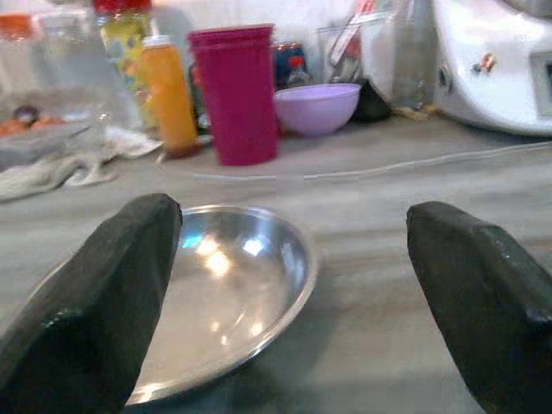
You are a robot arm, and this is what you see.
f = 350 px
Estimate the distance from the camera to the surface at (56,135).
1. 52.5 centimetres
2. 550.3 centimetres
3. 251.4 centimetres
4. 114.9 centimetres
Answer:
1. 52.5 centimetres
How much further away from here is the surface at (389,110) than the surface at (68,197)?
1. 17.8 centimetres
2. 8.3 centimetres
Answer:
1. 17.8 centimetres
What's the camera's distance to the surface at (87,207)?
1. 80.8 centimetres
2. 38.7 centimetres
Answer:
2. 38.7 centimetres
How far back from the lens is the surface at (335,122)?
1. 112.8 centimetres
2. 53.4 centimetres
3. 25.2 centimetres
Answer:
2. 53.4 centimetres
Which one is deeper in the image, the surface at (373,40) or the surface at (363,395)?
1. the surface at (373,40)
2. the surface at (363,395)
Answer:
1. the surface at (373,40)
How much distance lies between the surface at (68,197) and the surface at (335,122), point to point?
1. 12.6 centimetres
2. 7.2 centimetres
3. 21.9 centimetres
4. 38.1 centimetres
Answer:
4. 38.1 centimetres
